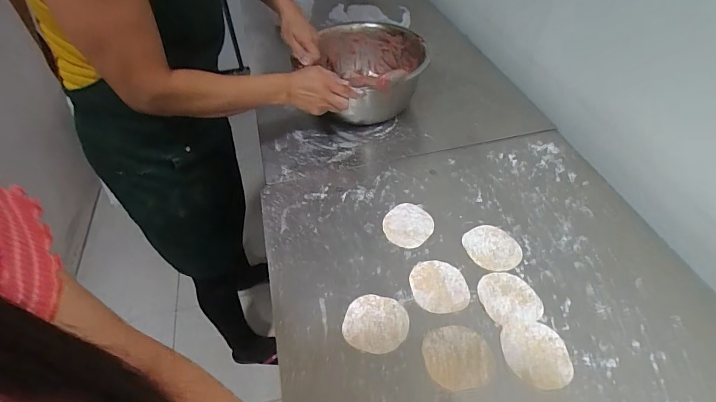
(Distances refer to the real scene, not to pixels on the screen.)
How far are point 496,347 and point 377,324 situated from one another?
15.6 cm

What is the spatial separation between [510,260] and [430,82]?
51.6 centimetres

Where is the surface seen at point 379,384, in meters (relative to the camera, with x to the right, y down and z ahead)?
(0.026, 0.225, 0.477)

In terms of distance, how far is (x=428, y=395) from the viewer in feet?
1.530

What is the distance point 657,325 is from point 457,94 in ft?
1.976

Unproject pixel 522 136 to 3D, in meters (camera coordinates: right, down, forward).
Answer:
(0.329, -0.129, 0.780)

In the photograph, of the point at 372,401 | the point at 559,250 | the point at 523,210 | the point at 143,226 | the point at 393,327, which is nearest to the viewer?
the point at 372,401

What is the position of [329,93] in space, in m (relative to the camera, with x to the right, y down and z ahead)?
(-0.053, -0.199, 0.717)

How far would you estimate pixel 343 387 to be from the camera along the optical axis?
18.68 inches

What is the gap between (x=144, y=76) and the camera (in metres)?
0.570

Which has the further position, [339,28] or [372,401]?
[339,28]

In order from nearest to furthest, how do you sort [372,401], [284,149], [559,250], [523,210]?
[372,401]
[559,250]
[523,210]
[284,149]

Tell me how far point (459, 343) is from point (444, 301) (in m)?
0.064

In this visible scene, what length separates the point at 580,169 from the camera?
2.335 feet

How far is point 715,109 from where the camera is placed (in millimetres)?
708

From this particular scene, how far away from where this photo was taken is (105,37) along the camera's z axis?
523mm

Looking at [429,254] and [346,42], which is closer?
[429,254]

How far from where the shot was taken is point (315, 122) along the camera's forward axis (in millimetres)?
838

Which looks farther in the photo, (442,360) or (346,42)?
(346,42)

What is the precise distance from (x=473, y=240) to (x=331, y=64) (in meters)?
0.566

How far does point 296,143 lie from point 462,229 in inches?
14.86

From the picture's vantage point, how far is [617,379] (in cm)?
47.6

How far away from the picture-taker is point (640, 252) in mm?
590
